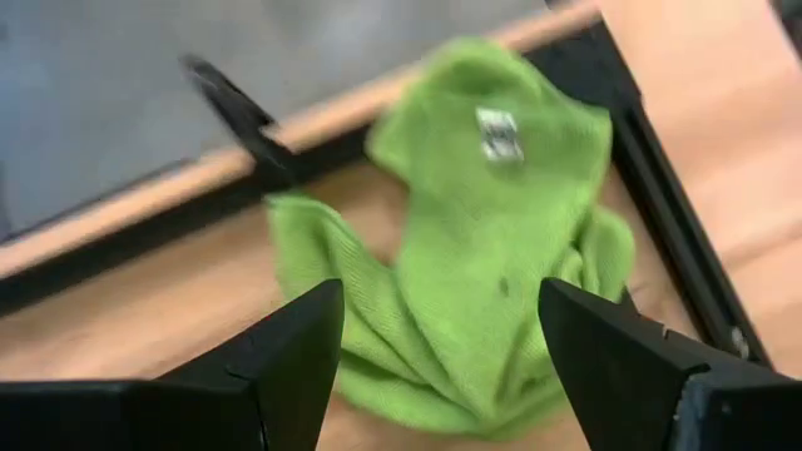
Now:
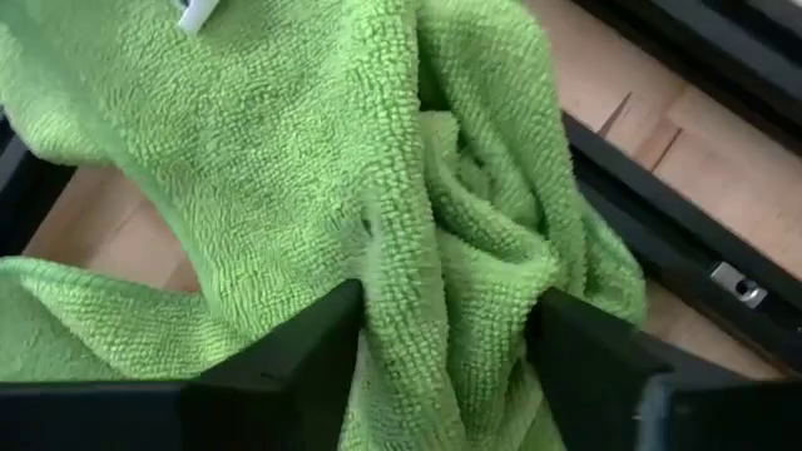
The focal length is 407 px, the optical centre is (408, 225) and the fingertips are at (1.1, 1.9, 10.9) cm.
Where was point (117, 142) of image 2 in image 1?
[421, 179]
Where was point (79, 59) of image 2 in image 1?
[430, 141]
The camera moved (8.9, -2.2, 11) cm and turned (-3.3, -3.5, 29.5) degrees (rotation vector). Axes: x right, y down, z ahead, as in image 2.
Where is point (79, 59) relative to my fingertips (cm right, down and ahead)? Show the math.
Same point in image 1: (430, 141)
Lens distortion: small
Without the rotation = (430, 141) rotated by (3.3, 3.5, -29.5) degrees = (403, 111)
Shift in x = 403 − 79 = 324 px
Pixels from centre = 403 − 408 = -5 px
Depth = (focal length × move right − pixels from centre × move ahead) / shift = (407 × 8.9 − (-5) × 11) / 324 = (3622.3 − (-55)) / 324 = 3677.3 / 324 = 11.3 cm
Right of the camera ≈ -9.3 cm
Down from the camera ≈ -4.7 cm
Offset = (right, down, depth) − fingertips = (-9.3, -4.7, 11.3) − (1.1, 1.9, 10.9) = (-10.4, -6.6, 0.4) cm
If I closed now, would that point be between the fingertips? no
